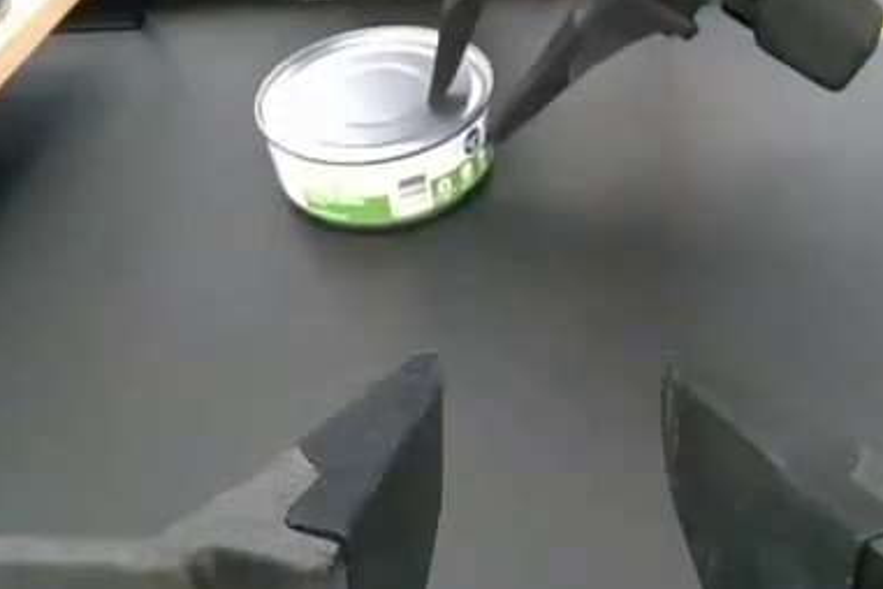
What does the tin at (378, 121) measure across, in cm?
8.0 cm
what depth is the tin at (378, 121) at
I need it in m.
0.256 m
